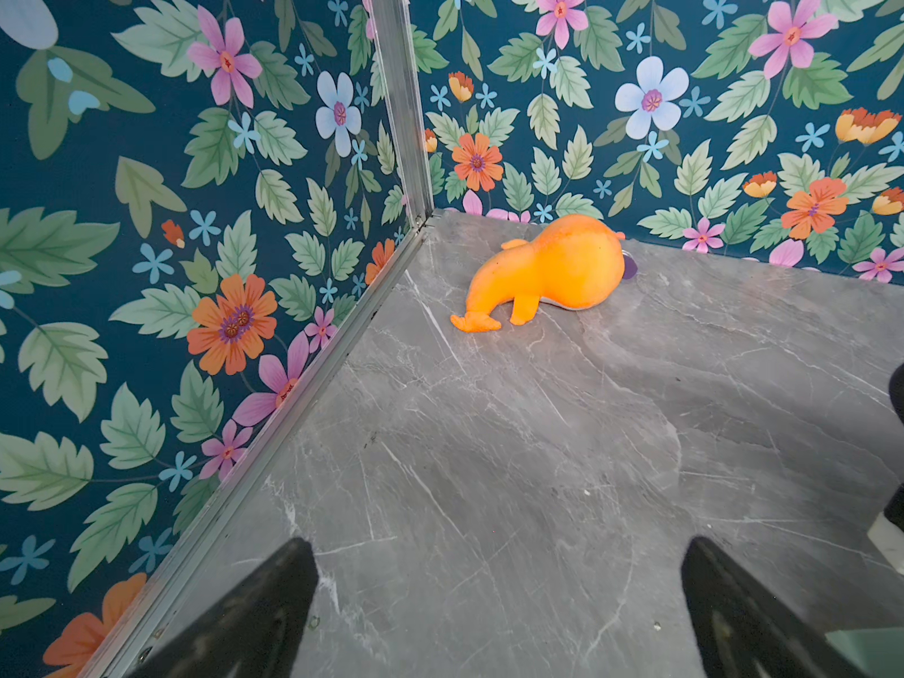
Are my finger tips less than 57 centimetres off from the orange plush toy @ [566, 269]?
Yes
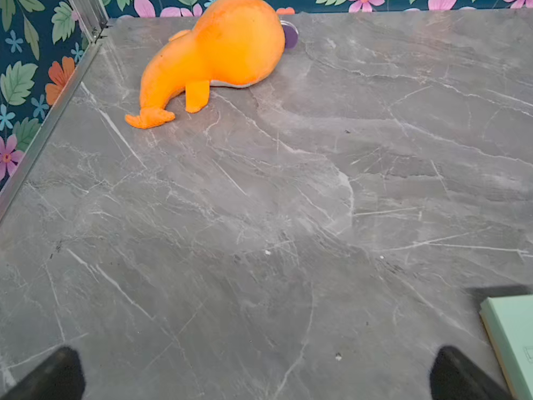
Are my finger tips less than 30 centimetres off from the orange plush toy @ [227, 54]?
No
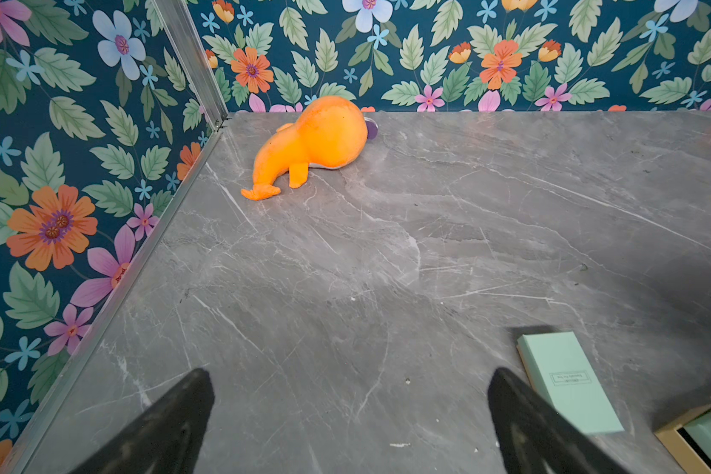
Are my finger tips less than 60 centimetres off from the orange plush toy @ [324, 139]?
Yes
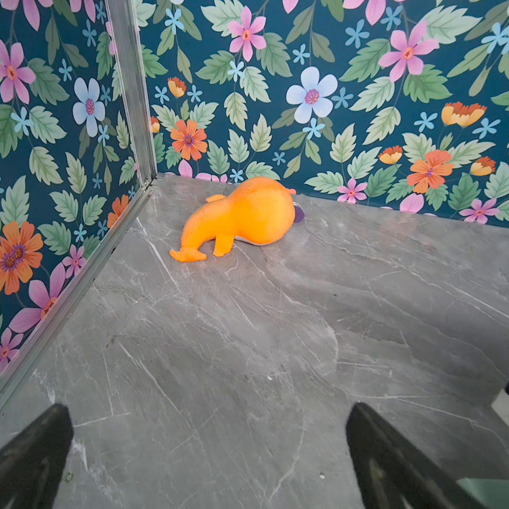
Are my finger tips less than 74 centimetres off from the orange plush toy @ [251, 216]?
Yes
